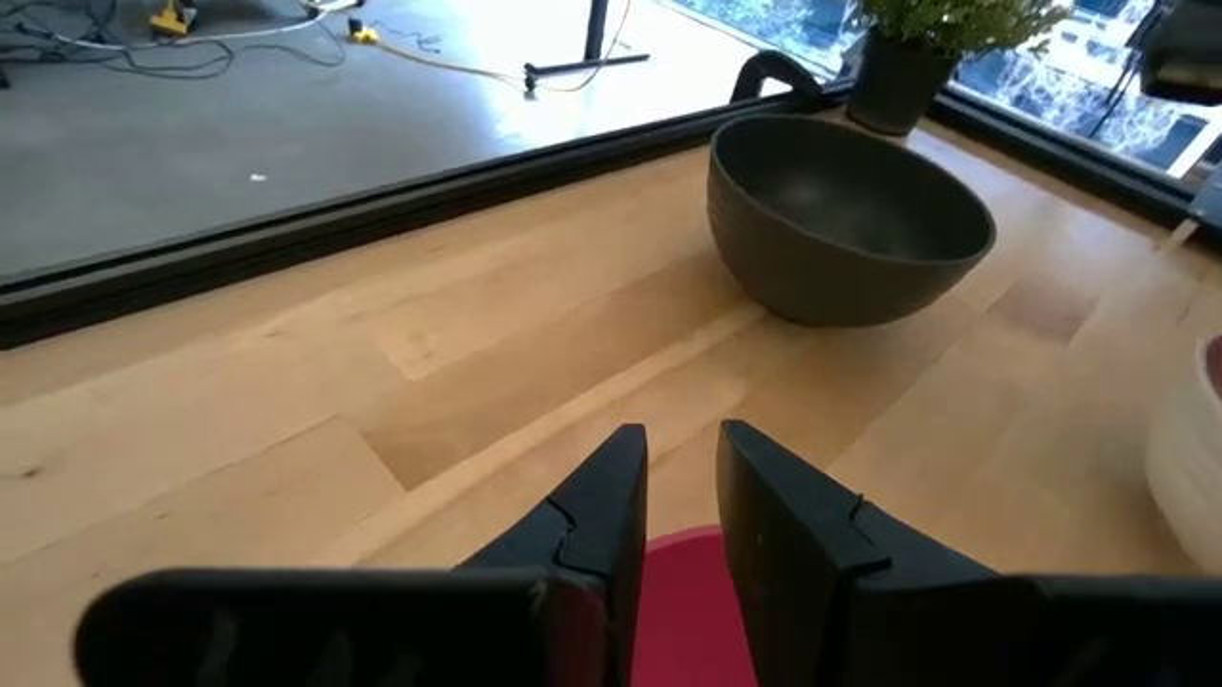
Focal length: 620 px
The estimated width of the black bowl seen at (850, 229) is 0.145 m.
The black bowl seen at (850, 229) is at a depth of 0.390 m.
